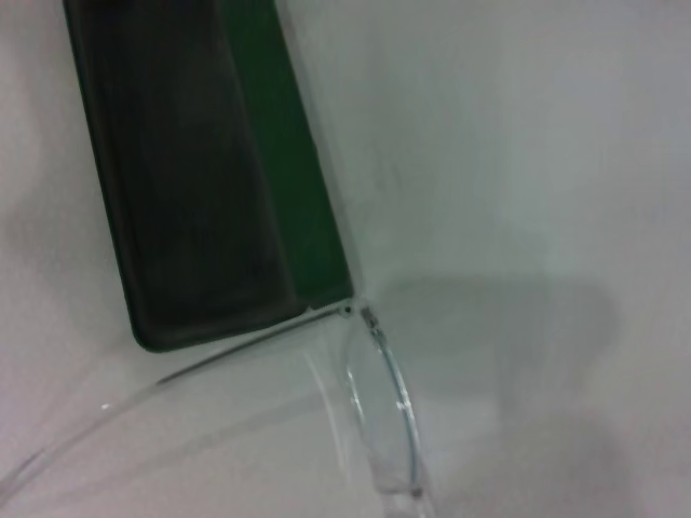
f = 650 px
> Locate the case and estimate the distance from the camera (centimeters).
(184, 185), 28.0 centimetres
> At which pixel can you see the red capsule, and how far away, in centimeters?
This image doesn't seem to have a red capsule in it.
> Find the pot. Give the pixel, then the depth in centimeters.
The camera can't see the pot from here.
